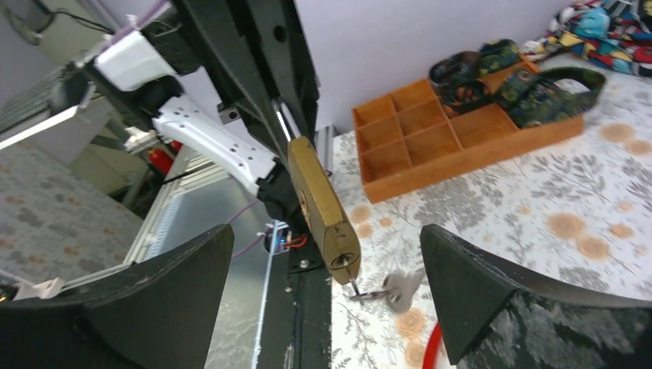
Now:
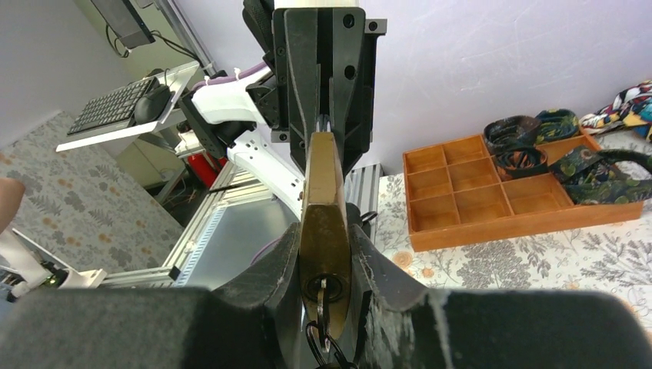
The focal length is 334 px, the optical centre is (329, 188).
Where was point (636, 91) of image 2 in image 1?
[570, 10]
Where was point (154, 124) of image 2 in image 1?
[74, 109]
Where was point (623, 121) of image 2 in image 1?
[561, 43]
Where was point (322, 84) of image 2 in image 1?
moved
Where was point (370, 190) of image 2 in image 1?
[324, 151]
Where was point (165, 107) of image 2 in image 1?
[85, 90]
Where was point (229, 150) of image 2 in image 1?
[155, 120]
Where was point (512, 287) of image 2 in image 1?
[467, 221]
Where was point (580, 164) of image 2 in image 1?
[520, 87]
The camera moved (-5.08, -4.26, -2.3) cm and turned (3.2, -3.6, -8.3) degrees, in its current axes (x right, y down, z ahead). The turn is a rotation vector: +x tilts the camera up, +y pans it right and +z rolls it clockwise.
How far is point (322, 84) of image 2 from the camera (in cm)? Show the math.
Match in image 1: it moved, so can't triangulate
Estimated depth ≈ 21.6 cm
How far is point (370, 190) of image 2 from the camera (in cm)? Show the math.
Match in image 1: (324, 151)
Lens distortion: small
With the camera's turn undone = (324, 151) rotated by (-3.2, 3.6, 8.3) degrees = (349, 171)
Disparity in x = 349 - 370 = -21 px
Pixels from centre = 349 - 329 = 20 px
Depth = (focal length * move right - pixels from centre * move ahead) / disparity = (334 * (-5.08) - 20 * (-2.3)) / (-21) = (-1696.72 - (-46)) / (-21) = -1650.72 / (-21) = 78.6 cm
